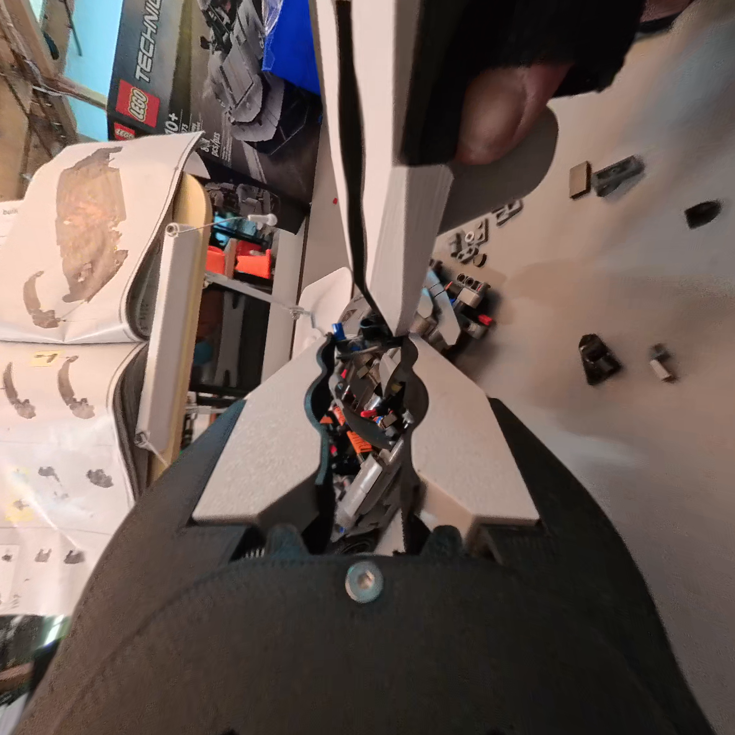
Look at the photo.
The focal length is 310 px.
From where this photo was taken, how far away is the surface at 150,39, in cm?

38.2cm

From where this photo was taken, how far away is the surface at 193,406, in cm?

129.9cm

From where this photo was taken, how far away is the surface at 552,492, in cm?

6.7cm

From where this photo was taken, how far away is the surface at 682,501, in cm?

11.5cm

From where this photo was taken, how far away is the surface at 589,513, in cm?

6.3cm

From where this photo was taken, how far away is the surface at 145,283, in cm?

28.5cm

